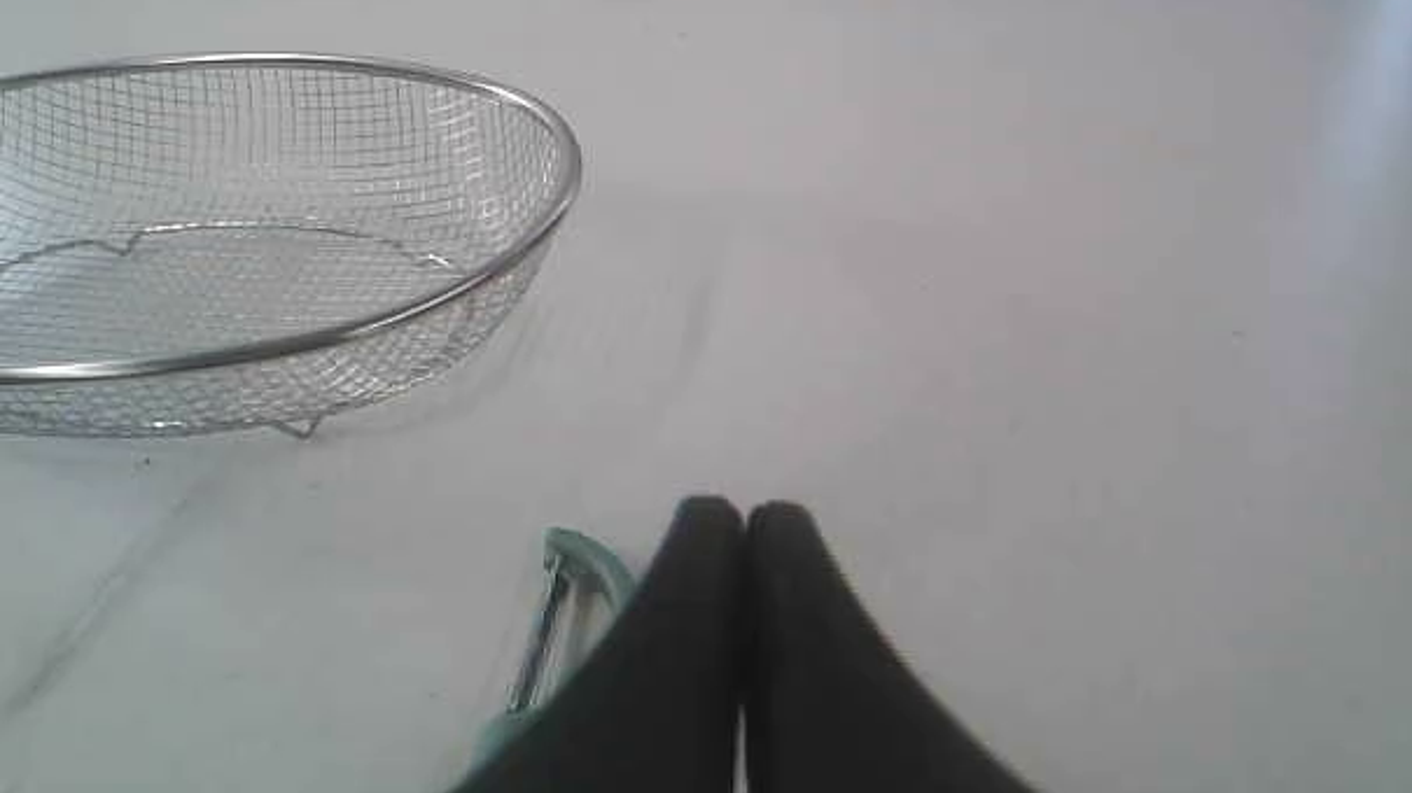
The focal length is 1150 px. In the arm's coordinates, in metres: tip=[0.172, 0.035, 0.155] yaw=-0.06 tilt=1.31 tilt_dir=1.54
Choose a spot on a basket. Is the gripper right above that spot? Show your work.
Basket: at (260, 82)
Going straight down, the gripper lands: below the image
Offset right in the image ≈ -0.214 m
Offset up in the image ≈ 0.372 m
Image right, in the arm's axes = (cos(yaw), sin(yaw)) = (cos(-0.06), sin(-0.06)) = (0.998, -0.060)
Image up, in the arm's axes = (-sin(yaw), cos(yaw)) = (0.060, 0.998)
Move = offset right × image right + offset up × image up = -0.214 × (0.998, -0.060) + 0.372 × (0.060, 0.998) = (-0.191, 0.384) m
New position = tip + move = (0.172, 0.035) + (-0.191, 0.384) = (-0.019, 0.419) m
Length of the move = √((-0.191)² + 0.384²) = 0.429 m
Lined up (within 0.02 m)? 0.429 ≥ 0.02, so no
